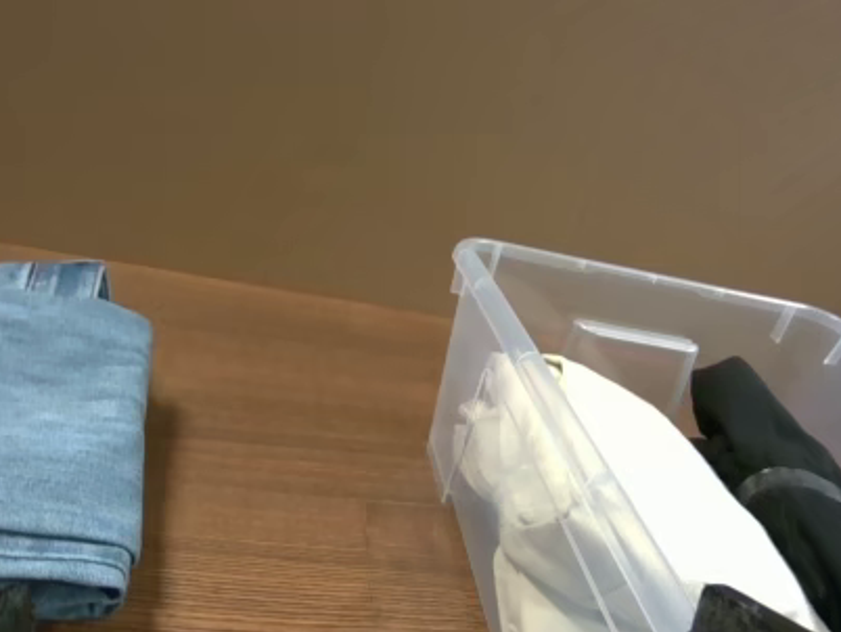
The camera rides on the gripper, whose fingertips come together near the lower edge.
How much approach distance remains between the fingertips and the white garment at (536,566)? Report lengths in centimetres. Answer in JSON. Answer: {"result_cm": 13.7}
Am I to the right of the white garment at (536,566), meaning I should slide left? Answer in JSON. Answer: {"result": false}
